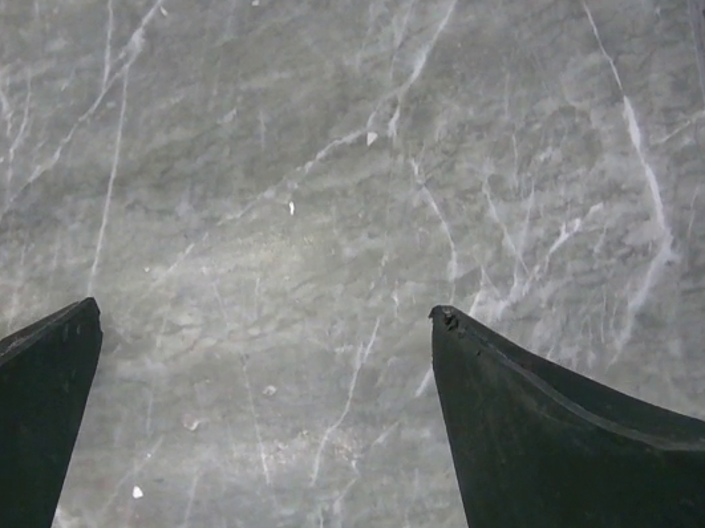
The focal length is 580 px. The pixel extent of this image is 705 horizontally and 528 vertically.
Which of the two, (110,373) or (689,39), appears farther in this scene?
(110,373)

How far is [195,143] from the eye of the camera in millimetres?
428

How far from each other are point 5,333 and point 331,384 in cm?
29.7

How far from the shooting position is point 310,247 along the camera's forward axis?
0.41 metres

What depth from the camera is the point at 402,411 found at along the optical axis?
1.333 feet

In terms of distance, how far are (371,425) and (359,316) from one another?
7.7cm

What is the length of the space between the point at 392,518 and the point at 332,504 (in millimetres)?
43

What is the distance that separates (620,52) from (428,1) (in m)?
0.12

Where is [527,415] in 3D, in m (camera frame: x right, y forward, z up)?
(0.026, 0.093, -0.023)

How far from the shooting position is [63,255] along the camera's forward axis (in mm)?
460

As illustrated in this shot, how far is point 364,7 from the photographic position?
0.40 meters

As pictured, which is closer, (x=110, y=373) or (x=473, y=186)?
(x=473, y=186)

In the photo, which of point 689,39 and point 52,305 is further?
point 52,305

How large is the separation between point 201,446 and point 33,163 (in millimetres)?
276

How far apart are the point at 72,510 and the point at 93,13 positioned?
417 millimetres

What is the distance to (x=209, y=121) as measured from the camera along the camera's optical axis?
424mm

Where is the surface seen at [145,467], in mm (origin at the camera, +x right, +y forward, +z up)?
(-168, 454, -165)

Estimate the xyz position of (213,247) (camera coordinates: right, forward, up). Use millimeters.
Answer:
(-107, 430, 13)

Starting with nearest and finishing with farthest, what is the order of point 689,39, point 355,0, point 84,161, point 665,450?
point 665,450 < point 689,39 < point 355,0 < point 84,161

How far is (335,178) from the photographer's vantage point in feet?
1.33

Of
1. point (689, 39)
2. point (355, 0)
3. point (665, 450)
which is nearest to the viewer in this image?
point (665, 450)

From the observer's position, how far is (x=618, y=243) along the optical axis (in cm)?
37.2

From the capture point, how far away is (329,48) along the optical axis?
40.1 centimetres
